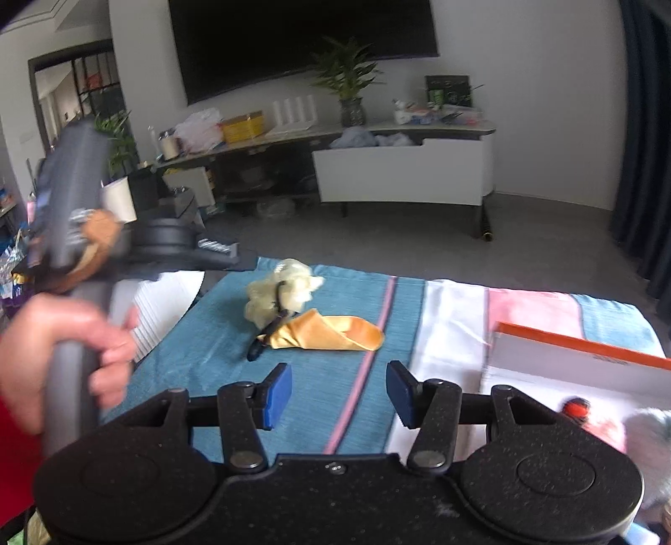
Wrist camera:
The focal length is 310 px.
How much depth separates the surface at (425, 137) from the surface at (253, 124)?
Answer: Approx. 401 millimeters
Can you tell how far the surface at (560, 318) is from the camera?
Answer: Approx. 264 millimeters
Can you tell me which is farther away, the surface at (590, 177) or the surface at (221, 364)?
Answer: The surface at (590, 177)
